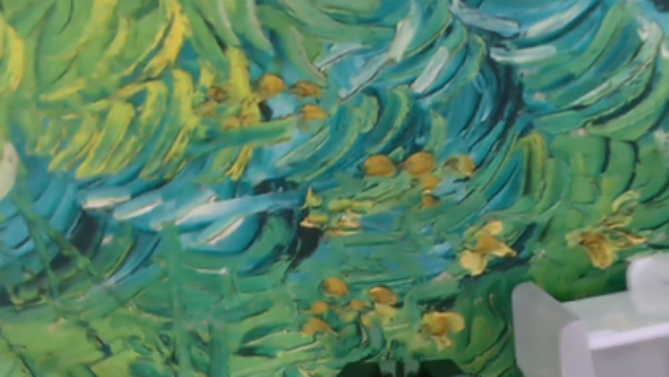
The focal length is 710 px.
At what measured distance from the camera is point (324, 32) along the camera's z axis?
36.3 centimetres

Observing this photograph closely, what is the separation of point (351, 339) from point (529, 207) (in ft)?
0.381

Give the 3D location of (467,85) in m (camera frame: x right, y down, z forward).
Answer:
(0.069, -0.053, 0.364)

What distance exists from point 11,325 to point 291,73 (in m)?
0.185

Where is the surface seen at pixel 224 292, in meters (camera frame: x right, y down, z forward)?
(-0.056, 0.053, 0.371)

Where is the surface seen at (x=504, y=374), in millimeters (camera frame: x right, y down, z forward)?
(90, 99, 371)

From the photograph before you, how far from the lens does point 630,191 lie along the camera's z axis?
1.200ft

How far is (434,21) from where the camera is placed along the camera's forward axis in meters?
0.362

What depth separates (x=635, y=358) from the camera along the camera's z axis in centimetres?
36.3

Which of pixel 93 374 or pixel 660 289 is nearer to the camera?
pixel 660 289

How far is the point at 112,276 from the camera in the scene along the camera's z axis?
370mm

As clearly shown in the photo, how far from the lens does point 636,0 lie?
361 mm

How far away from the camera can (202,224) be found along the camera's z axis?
368 millimetres

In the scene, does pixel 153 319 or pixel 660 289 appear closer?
pixel 660 289

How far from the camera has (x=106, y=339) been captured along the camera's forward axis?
1.208ft

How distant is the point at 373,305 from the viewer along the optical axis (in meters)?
0.369

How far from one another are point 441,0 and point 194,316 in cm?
20.4

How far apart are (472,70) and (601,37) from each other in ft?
0.232

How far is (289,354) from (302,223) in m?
0.068

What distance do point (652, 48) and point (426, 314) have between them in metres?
0.184
